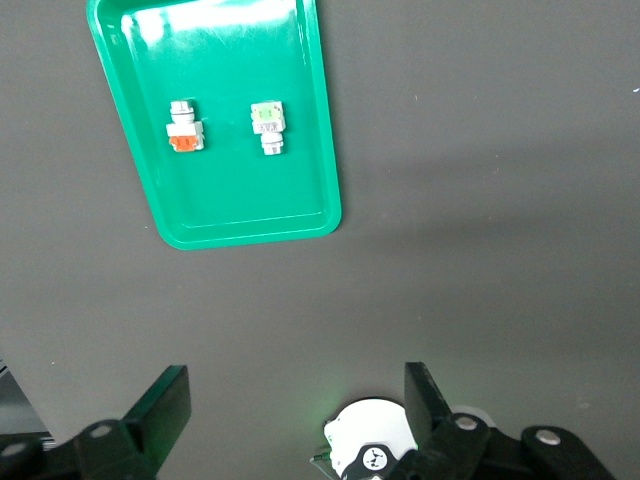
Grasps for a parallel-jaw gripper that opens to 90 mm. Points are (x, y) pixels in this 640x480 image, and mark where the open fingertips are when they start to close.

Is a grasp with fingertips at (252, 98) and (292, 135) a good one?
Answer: Yes

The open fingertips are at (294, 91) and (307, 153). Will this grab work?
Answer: No

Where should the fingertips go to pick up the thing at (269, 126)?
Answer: [[250, 129], [294, 125]]

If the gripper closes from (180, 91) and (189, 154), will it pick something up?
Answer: Yes

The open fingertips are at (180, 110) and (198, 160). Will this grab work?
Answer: No

